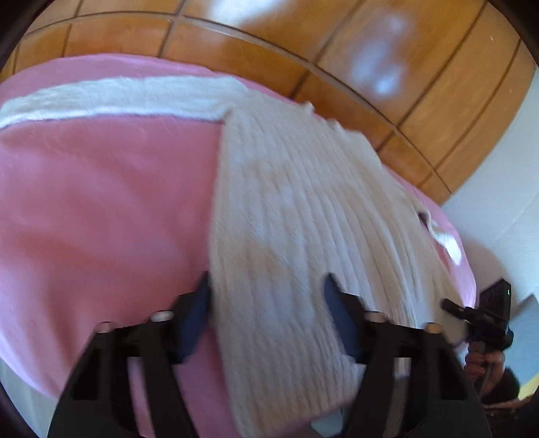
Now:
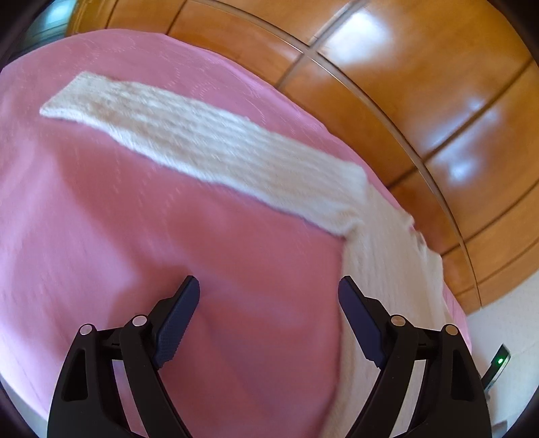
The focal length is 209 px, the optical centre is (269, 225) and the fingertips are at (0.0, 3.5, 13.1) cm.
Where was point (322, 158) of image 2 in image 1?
[190, 79]
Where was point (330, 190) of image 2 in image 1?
[200, 94]
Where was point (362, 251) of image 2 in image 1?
[241, 121]
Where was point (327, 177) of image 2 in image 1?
[197, 88]
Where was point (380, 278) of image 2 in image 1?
[272, 139]
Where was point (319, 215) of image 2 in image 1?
[191, 110]
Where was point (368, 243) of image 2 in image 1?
[248, 116]
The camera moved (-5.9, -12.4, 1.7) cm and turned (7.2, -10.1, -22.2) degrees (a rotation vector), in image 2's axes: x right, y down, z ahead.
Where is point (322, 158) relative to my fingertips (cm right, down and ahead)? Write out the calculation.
In image 1: (190, 79)
Lens distortion: too large to triangulate
Depth ≈ 27.7 cm
Right of the camera ≈ 7.4 cm
Down from the camera ≈ -9.5 cm
Offset = (right, down, depth) − fingertips = (7.4, -9.5, 27.7) − (0.0, 3.5, 13.1) = (7.4, -13.0, 14.6) cm
Between the fingers? no
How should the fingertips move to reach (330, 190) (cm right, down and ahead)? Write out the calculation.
In image 1: (200, 94)
Lens distortion: too large to triangulate
Depth ≈ 25.5 cm
Right of the camera ≈ 7.7 cm
Down from the camera ≈ -4.5 cm
Offset = (right, down, depth) − fingertips = (7.7, -4.5, 25.5) − (0.0, 3.5, 13.1) = (7.7, -8.0, 12.4) cm
Between the fingers? no
